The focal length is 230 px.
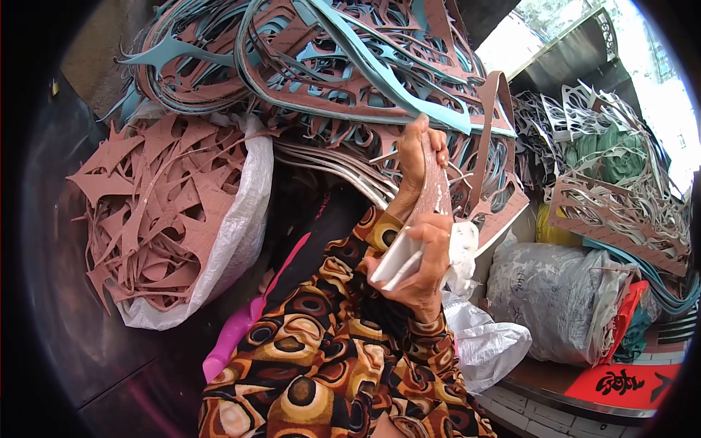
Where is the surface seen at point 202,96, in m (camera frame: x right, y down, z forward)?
(-0.284, -0.218, 0.264)

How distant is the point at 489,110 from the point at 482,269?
30.57 inches

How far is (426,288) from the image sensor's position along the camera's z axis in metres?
0.23

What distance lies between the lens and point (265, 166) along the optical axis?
0.36 m

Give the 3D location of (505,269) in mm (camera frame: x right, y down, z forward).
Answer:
(616, 209, 849)

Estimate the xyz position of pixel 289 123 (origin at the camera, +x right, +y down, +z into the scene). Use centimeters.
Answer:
(-18.2, -23.6, 47.4)

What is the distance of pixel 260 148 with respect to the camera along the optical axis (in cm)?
35.4

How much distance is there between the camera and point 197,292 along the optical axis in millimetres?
255

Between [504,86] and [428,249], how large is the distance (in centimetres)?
74.3

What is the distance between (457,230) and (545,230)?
1180 millimetres

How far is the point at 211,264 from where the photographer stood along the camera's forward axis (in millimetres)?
272

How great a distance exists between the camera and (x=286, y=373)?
5.67 inches

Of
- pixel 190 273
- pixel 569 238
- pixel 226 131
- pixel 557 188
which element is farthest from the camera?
pixel 569 238

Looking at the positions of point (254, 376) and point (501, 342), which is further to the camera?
point (501, 342)

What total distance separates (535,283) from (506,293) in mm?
151

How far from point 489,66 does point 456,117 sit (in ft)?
5.18

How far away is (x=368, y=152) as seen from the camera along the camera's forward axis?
57.6 centimetres

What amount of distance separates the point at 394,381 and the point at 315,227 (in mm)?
340

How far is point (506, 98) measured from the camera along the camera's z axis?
592mm

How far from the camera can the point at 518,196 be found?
70.5 centimetres

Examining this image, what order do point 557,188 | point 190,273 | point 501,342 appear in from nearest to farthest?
point 190,273
point 501,342
point 557,188

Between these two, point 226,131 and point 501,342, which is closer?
point 501,342
